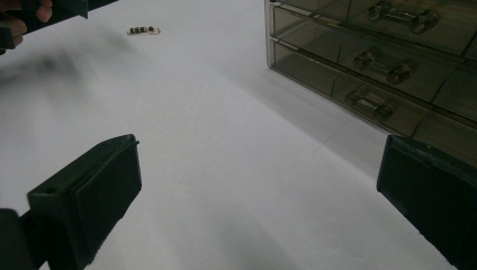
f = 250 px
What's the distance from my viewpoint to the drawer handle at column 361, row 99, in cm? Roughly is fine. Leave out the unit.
19
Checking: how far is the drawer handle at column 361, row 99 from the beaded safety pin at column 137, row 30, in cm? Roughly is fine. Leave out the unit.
33
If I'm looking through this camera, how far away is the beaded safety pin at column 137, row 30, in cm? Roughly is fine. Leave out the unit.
37
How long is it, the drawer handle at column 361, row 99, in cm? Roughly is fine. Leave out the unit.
3
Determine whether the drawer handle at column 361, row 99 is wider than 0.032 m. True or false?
false
